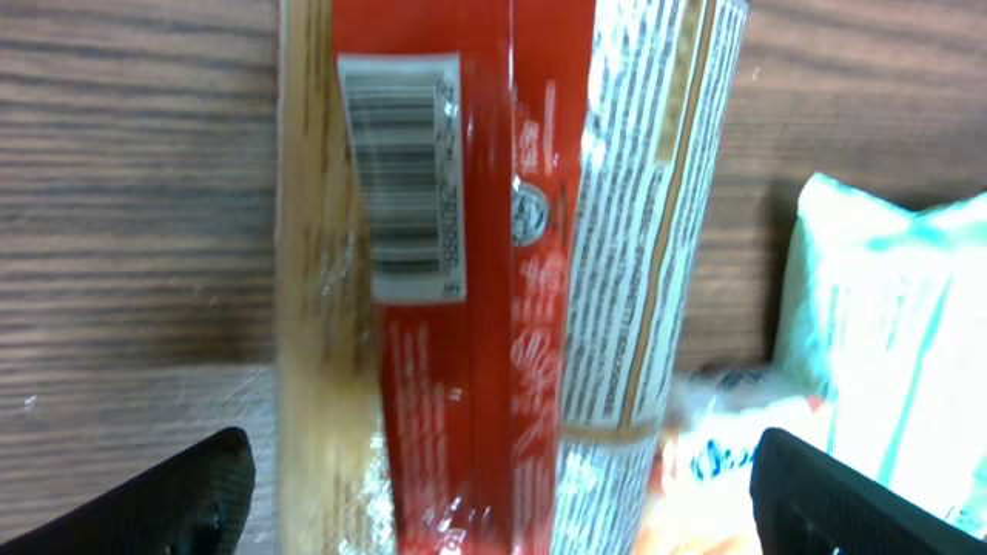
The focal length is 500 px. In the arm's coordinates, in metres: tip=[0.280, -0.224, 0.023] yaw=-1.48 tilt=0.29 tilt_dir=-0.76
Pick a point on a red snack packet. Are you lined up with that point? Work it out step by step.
Red snack packet: pixel (471, 361)
Spot straight below the gripper: (489, 456)
Gap right in the image: about -0.006 m
Gap up in the image: about 0.026 m
Image right, in the arm's axes = (cos(yaw), sin(yaw)) = (cos(-1.48), sin(-1.48)) = (0.091, -0.996)
Image up, in the arm's axes = (-sin(yaw), cos(yaw)) = (0.996, 0.091)
Move = gap right * image right + gap up * image up = -0.006 * (0.091, -0.996) + 0.026 * (0.996, 0.091) = (0.025, 0.008) m
Target = tip + move = (0.280, -0.224) + (0.025, 0.008) = (0.305, -0.216) m
Length of the move = sqrt(0.025^2 + 0.008^2) = 0.026 m
Lined up (within 0.02 m)? 0.026 >= 0.02, so no
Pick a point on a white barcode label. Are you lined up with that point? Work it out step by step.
White barcode label: pixel (398, 87)
Spot straight below the gripper: (489, 456)
Gap right in the image: about -0.015 m
Gap up in the image: about 0.065 m
Image right, in the arm's axes = (cos(yaw), sin(yaw)) = (cos(-1.48), sin(-1.48)) = (0.091, -0.996)
Image up, in the arm's axes = (-sin(yaw), cos(yaw)) = (0.996, 0.091)
Move = gap right * image right + gap up * image up = -0.015 * (0.091, -0.996) + 0.065 * (0.996, 0.091) = (0.063, 0.021) m
Target = tip + move = (0.280, -0.224) + (0.063, 0.021) = (0.343, -0.203) m
Length of the move = sqrt(0.063^2 + 0.021^2) = 0.066 m
Lined up (within 0.02 m)? 0.066 >= 0.02, so no
